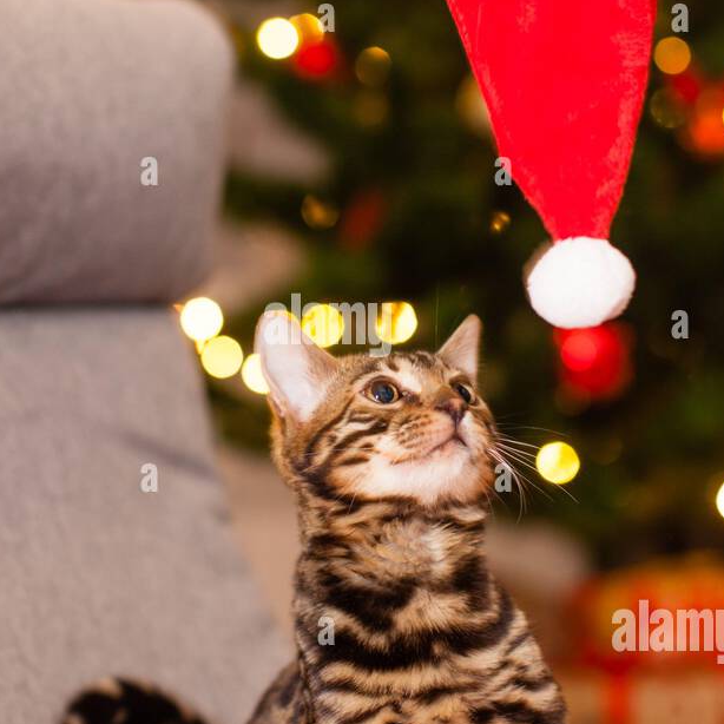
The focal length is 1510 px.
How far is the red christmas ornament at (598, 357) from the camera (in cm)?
256.6
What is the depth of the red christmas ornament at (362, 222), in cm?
271.5
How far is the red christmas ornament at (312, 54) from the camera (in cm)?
271.3
